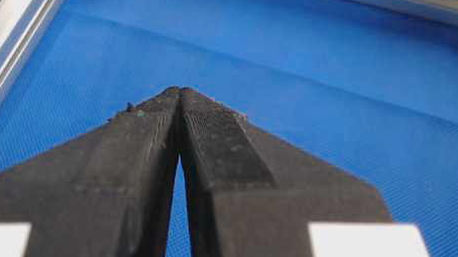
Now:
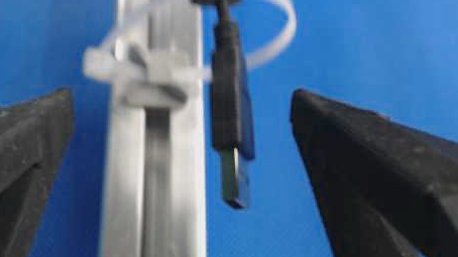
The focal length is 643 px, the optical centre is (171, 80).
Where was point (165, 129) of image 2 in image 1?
out of view
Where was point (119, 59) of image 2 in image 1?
out of view
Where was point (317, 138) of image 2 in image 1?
on the gripper
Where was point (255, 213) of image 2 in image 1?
out of view
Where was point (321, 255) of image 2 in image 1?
out of view
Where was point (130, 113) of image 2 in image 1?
out of view
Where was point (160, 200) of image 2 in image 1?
out of view
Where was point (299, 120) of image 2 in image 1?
on the gripper
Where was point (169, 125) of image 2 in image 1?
out of view
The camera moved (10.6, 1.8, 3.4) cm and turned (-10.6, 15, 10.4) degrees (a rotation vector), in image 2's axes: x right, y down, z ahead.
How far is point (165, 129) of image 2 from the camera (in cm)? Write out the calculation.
In image 1: out of view, so can't triangulate
Estimated depth ~ 19.2 cm
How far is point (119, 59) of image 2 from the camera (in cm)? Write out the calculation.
In image 1: out of view, so can't triangulate
Estimated depth ~ 19.3 cm
